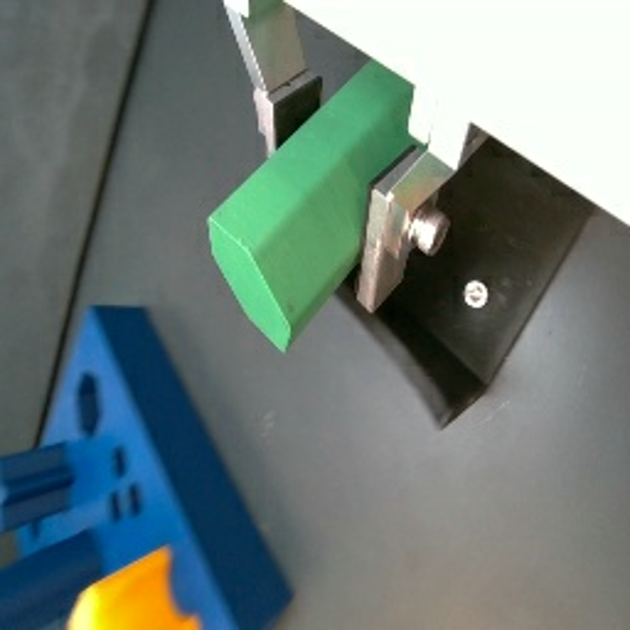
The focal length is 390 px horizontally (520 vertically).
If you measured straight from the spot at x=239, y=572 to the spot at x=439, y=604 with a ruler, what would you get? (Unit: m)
roughly 0.120 meters
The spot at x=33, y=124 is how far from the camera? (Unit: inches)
roughly 14.3 inches
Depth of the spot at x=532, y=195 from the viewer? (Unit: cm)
roughly 17.5 centimeters
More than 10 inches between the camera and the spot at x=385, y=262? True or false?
false
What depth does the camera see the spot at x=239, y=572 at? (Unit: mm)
roughly 244 millimeters
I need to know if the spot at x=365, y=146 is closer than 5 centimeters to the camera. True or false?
false
